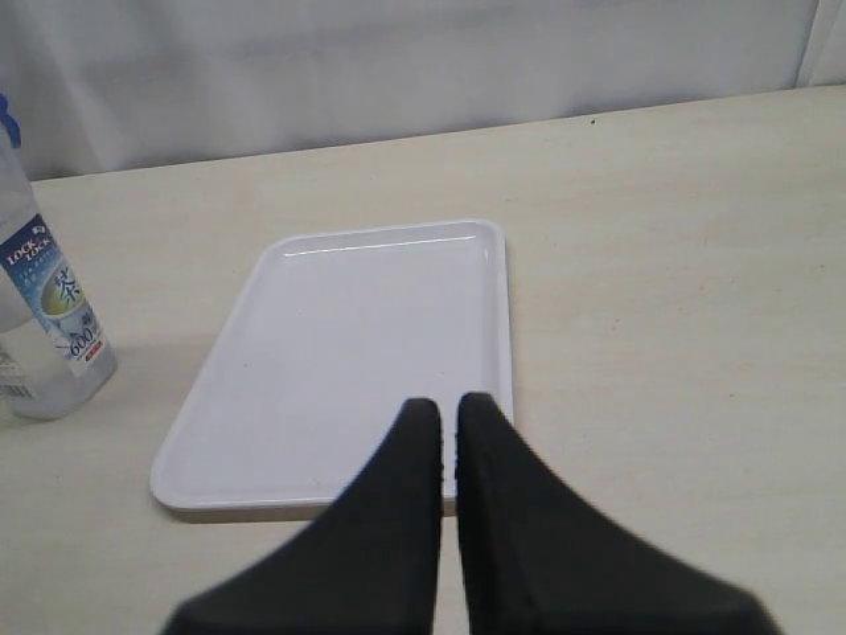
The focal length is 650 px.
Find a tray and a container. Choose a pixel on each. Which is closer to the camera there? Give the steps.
Tray: pixel (357, 344), depth ≈ 43.4 cm
Container: pixel (40, 318), depth ≈ 38.1 cm
Compare the depths: 38.1 < 43.4
Closer to the camera: container
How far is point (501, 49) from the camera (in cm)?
65.9
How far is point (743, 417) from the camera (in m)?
0.34
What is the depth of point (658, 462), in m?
0.33
